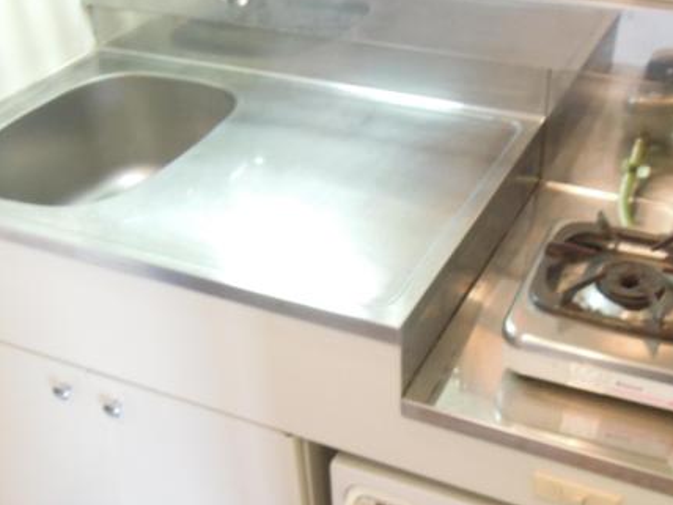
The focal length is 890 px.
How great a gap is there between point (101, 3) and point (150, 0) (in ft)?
0.37

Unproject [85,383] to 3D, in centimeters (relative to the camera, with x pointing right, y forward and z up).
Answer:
(-38, 136, -20)

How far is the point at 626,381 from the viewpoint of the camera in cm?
102

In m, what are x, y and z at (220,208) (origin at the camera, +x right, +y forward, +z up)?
(-0.16, 1.28, 0.06)

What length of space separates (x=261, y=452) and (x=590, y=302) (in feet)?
1.64

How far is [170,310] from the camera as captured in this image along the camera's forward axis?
1185 mm

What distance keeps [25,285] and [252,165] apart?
38 centimetres

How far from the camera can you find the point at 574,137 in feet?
4.73

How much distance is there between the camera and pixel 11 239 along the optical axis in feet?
4.12

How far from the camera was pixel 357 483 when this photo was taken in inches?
47.4

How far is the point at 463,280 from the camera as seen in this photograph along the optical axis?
1219 mm

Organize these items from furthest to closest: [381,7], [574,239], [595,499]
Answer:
1. [381,7]
2. [574,239]
3. [595,499]

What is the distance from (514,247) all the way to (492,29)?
0.33m

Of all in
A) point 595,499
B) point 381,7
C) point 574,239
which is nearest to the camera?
point 595,499

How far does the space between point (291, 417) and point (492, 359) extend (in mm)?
282

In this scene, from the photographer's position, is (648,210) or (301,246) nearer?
(301,246)

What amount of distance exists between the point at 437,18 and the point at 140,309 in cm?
64

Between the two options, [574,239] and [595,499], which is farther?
[574,239]

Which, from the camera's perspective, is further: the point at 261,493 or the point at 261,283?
the point at 261,493

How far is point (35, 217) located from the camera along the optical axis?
1257mm

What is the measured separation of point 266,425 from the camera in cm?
123

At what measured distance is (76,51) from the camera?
1.72m

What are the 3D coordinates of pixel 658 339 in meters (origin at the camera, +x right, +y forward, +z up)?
(0.38, 1.04, -0.10)
